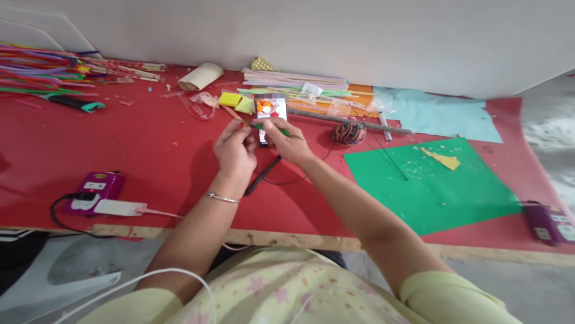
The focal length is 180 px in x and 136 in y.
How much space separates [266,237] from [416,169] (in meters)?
0.419

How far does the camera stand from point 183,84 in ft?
1.452

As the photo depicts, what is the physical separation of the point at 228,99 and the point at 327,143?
0.302 m

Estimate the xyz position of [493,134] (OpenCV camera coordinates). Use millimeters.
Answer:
(599, -108, 571)

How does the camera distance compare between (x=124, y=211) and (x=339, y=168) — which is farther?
(x=339, y=168)

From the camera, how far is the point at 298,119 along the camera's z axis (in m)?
0.463

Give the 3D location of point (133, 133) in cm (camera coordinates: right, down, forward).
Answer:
(-36.8, -8.9, 39.1)

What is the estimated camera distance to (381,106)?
52.8cm

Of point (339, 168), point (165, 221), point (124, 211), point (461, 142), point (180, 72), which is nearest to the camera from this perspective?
point (124, 211)

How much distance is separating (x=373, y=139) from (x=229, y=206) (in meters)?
0.417

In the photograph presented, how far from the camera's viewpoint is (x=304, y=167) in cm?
32.8

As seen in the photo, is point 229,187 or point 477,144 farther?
point 477,144

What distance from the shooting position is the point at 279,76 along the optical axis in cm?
48.8

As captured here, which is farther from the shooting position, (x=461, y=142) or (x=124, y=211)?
(x=461, y=142)

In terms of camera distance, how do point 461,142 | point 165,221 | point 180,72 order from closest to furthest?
point 165,221
point 180,72
point 461,142

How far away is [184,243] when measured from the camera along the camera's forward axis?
254 millimetres

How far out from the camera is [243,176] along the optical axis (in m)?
0.304

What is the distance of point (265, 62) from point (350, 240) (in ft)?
2.004

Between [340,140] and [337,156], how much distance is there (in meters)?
0.055

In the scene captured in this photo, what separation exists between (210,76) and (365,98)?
45.9 cm

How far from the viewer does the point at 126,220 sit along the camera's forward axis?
31.9 centimetres

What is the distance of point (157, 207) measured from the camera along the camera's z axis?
33.6cm

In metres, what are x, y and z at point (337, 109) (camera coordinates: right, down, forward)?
(0.140, -0.198, 0.513)
